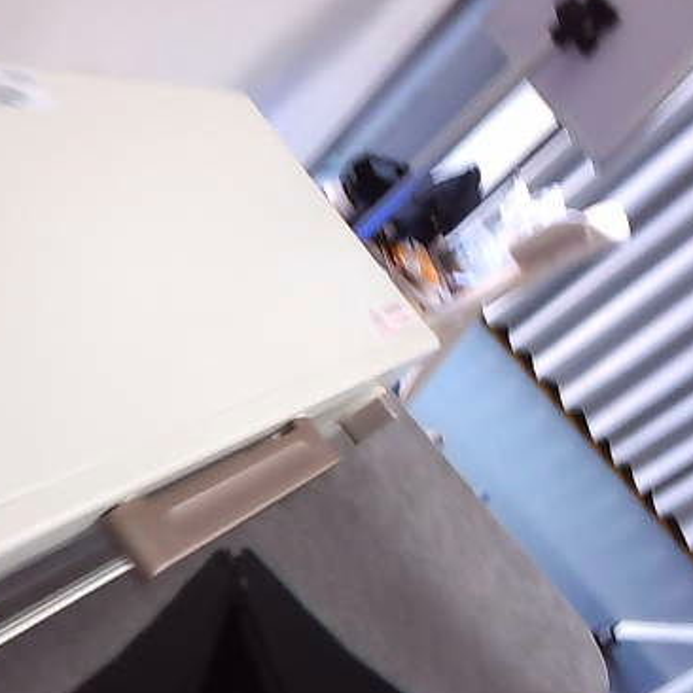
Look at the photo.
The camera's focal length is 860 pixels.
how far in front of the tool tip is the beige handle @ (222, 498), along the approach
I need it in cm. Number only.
18.8
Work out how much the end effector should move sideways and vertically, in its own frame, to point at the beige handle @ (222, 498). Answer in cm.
left by 0.5, then down by 7.7
